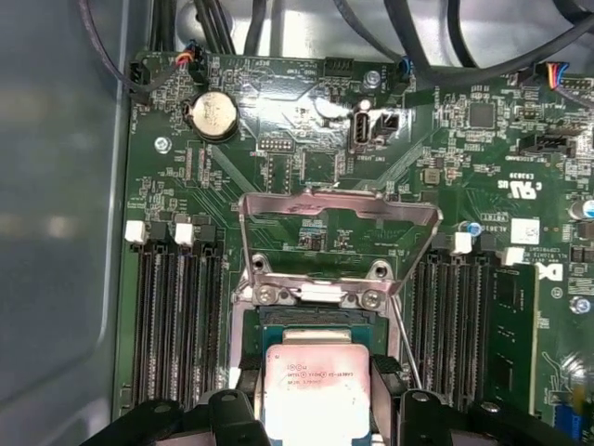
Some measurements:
the spot at pixel (581, 256) depth value	7 inches
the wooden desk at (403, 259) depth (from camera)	not in the image
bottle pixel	no bottle in this image
the spot at pixel (185, 342)–the spot at pixel (337, 375) distance	3 inches
cpu position in the image	(315, 400)
the coin battery at (212, 113) z distance from camera	6 inches
